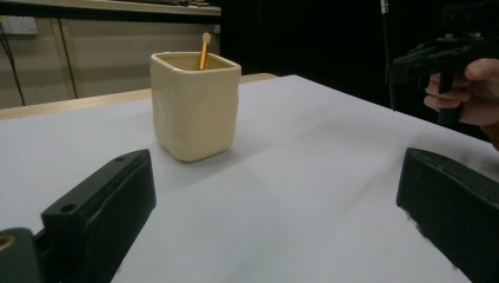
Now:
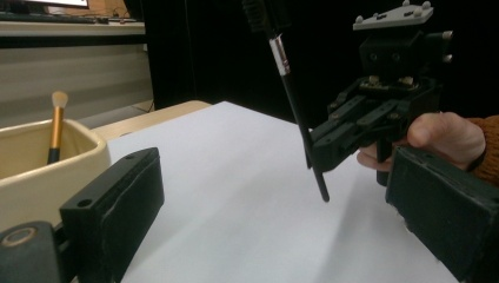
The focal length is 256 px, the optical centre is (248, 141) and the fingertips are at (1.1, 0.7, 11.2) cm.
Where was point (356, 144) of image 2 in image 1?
[423, 69]
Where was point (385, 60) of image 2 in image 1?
[460, 20]
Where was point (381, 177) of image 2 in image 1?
[444, 115]
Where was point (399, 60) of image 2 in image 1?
[470, 18]
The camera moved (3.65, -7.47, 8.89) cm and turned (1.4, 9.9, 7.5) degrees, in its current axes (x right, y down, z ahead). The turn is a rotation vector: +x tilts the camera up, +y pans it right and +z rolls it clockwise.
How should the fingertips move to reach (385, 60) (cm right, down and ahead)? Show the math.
In image 1: (460, 20)
Lens distortion: small
Without the rotation = (460, 20) rotated by (-1.4, -9.9, -7.5) degrees = (378, 19)
Disparity in y = 19 - 60 = -41 px
Pixels from centre = 19 - 141 = -122 px
Depth = (focal length * move down - pixels from centre * move ahead) / disparity = (256 * (-7.47) - (-122) * 8.89) / (-41) = (-1912.32 - (-1084.58)) / (-41) = -827.74 / (-41) = 20.2 cm
Right of the camera = (x - centre x) * depth / focal length = (385 - 248) * 20.2 / 256 = 10.8 cm
Down from the camera = (y - centre y) * depth / focal length = (60 - 141) * 20.2 / 256 = -6.4 cm
From the fingertips = (right, down, depth) - fingertips = (10.8, -6.4, 20.2) - (1.1, 0.7, 11.2) = (9.7, -7.1, 9.0) cm
If I closed now, would that point be between the fingertips? no
